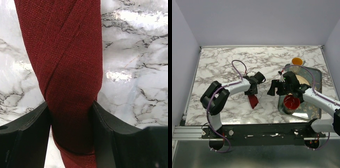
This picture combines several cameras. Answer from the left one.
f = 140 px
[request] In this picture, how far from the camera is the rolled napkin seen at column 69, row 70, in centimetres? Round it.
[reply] 11 centimetres
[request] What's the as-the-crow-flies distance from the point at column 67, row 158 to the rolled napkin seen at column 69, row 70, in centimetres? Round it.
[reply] 10 centimetres
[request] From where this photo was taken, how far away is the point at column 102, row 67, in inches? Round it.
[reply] 5 inches
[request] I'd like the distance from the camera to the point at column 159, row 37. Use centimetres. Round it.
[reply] 13 centimetres
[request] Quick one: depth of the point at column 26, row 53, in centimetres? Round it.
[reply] 13 centimetres
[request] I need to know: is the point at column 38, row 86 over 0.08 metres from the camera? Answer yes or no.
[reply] Yes
